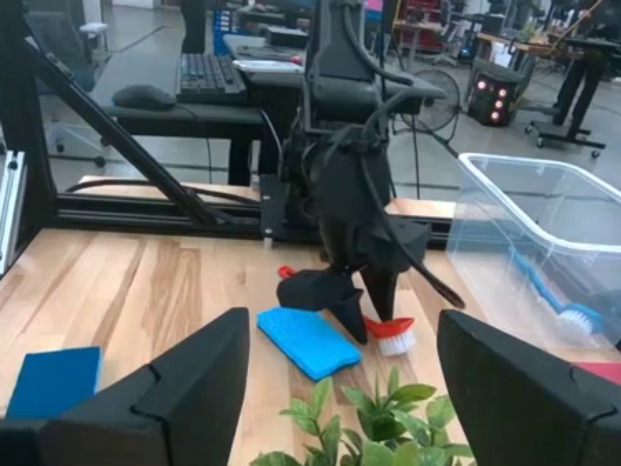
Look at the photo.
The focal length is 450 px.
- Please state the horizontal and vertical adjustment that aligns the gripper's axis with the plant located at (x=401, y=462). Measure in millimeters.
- Right 30 millimeters, down 91 millimeters
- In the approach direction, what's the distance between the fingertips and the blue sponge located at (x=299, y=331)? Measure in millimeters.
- 322 millimeters
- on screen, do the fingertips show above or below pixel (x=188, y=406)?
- Above
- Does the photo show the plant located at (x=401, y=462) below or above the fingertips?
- Below
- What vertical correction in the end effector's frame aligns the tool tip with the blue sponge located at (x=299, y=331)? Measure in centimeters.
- Down 19.6 centimeters
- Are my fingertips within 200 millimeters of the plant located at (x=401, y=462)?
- Yep
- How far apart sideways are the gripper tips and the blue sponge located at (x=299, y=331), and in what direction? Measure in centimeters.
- Left 1.4 centimeters
